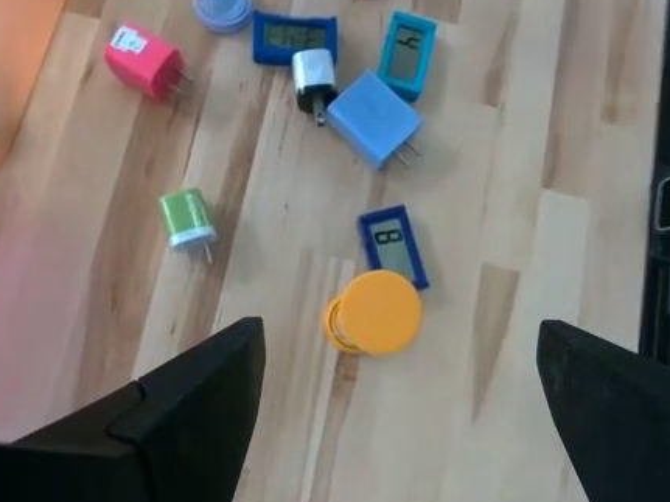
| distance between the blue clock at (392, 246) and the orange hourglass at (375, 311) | 4.1 inches |
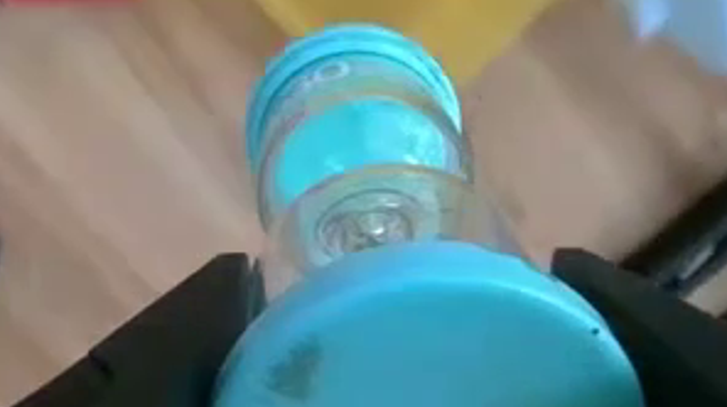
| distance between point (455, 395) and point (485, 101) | 10.1 inches |
